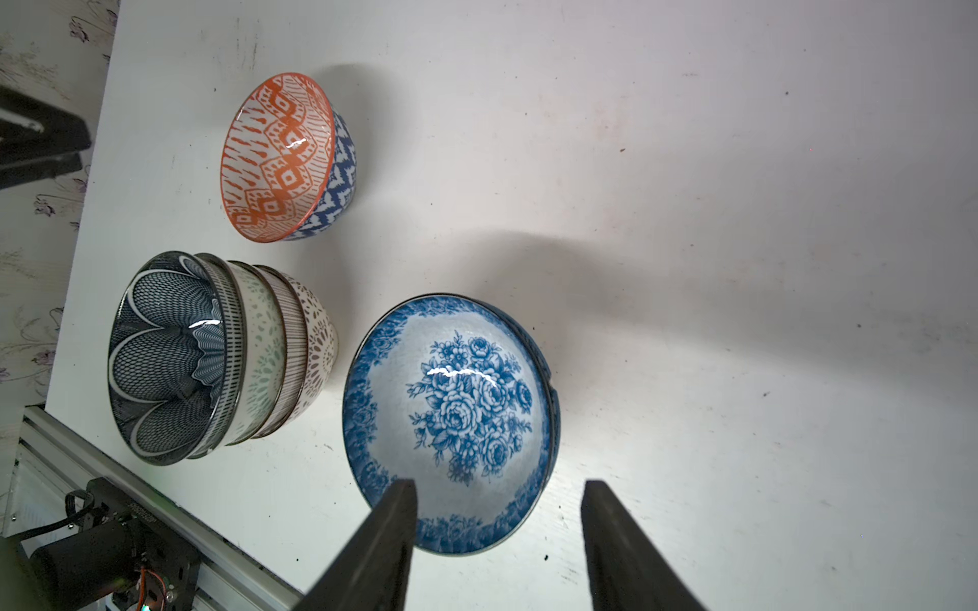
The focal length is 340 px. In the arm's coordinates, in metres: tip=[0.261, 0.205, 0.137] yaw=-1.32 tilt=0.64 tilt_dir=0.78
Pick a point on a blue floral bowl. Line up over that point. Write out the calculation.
Blue floral bowl: at (450, 413)
Spot straight below the gripper: (542, 436)
Offset right in the image ≈ -0.070 m
Offset up in the image ≈ -0.005 m (measured in the arm's xy plane; from this camera angle, the point appears above the landing spot)
Image right, in the arm's axes = (cos(yaw), sin(yaw)) = (cos(-1.32), sin(-1.32)) = (0.248, -0.969)
Image up, in the arm's axes = (-sin(yaw), cos(yaw)) = (0.969, 0.248)
Move = offset right · image right + offset up · image up = -0.070 · (0.248, -0.969) + (-0.005) · (0.969, 0.248) = (-0.022, 0.067) m
Goal = tip + move = (0.261, 0.205) + (-0.022, 0.067) = (0.239, 0.272) m
Length of the move = √((-0.022)² + 0.067²) = 0.071 m
Already lined up (within 0.02 m)? 0.071 ≥ 0.02, so no
